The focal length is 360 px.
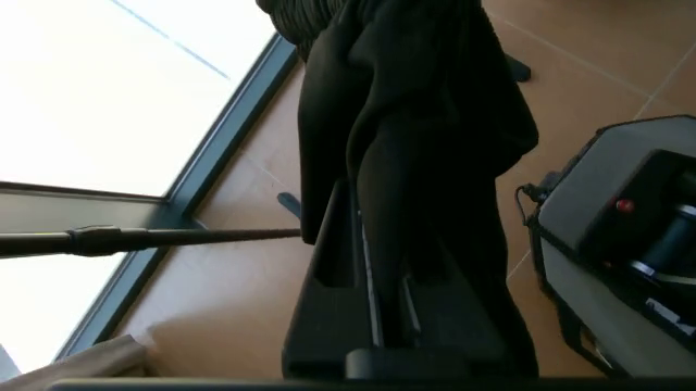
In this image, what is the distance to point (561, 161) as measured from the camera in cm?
102.3

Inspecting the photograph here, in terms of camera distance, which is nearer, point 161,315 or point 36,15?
point 36,15

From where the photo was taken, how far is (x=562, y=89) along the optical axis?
1.035m

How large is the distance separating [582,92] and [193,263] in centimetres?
139.8

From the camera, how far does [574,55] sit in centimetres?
103.4

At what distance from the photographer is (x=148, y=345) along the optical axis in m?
1.339

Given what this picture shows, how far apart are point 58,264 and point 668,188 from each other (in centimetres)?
163.9

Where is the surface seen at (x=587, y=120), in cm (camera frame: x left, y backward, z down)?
(-70.3, -101.2, -22.6)

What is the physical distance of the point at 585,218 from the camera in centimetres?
72.1

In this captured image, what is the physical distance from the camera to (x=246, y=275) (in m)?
1.244

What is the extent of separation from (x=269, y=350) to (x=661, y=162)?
1.187 m

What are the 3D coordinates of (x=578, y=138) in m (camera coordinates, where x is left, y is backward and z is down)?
(-0.676, -1.015, -0.173)

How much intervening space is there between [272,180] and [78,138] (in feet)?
1.814

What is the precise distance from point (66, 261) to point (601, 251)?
149.6 centimetres

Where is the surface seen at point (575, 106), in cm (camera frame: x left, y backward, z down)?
(-67.5, -102.3, -26.7)

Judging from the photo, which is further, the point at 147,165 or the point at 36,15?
the point at 147,165

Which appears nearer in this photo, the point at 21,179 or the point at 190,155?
the point at 21,179

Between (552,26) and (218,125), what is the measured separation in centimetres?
112.1

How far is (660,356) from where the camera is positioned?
60.7 cm

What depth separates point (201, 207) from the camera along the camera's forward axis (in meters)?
1.279

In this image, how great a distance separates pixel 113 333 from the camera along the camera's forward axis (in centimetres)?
139.1
